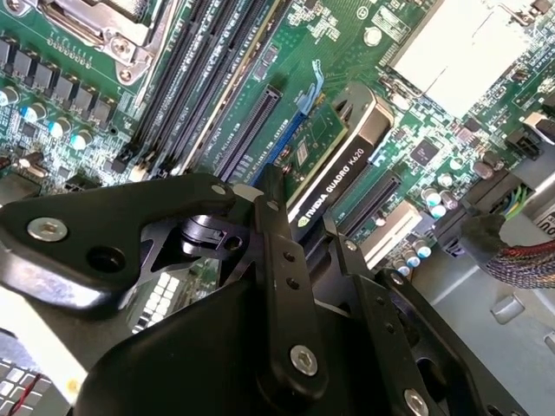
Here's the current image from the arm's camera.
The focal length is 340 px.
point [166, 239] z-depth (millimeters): 102
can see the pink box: Nope.
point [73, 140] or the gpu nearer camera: gpu
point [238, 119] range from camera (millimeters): 182
